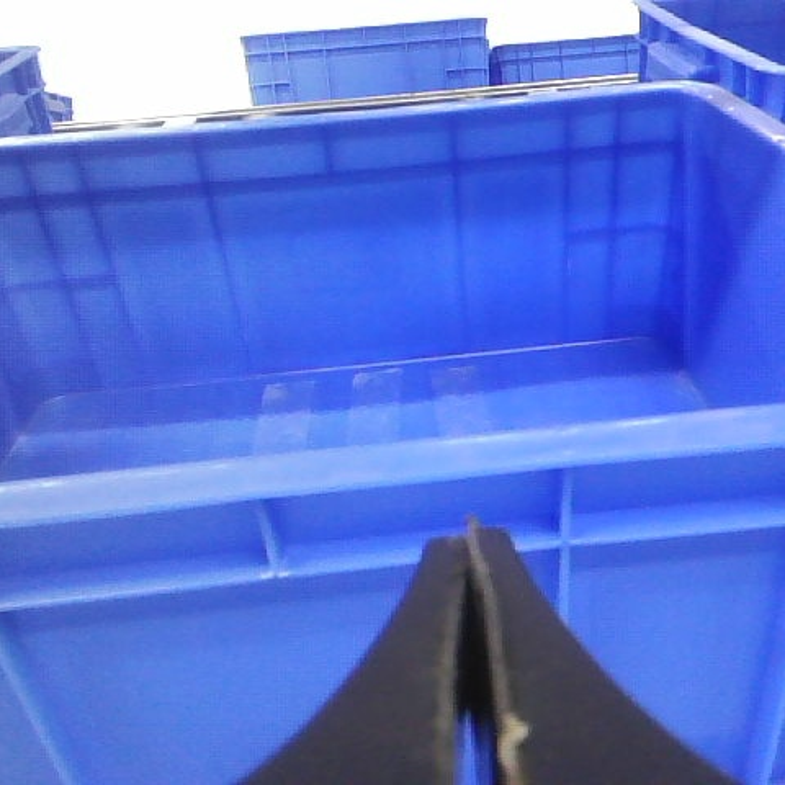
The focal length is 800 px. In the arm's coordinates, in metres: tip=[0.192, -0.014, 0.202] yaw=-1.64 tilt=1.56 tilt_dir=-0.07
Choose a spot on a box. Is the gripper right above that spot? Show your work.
Box: at (427, 450)
Going straight down, the gripper lands at: (481, 680)
Gap right in the picture ≈ -0.009 m
Gap up in the picture ≈ 0.064 m
Picture right, in the arm's axes = (cos(yaw), sin(yaw)) = (cos(-1.64), sin(-1.64)) = (-0.069, -0.998)
Picture up, in the arm's axes = (-sin(yaw), cos(yaw)) = (0.998, -0.069)
Move = gap right * picture right + gap up * picture up = -0.009 * (-0.069, -0.998) + 0.064 * (0.998, -0.069) = (0.064, 0.005) m
Goal = tip + move = (0.192, -0.014) + (0.064, 0.005) = (0.256, -0.009) m
Length of the move = sqrt(0.064^2 + 0.005^2) = 0.064 m
Lined up (within 0.02 m)? 0.064 >= 0.02, so no
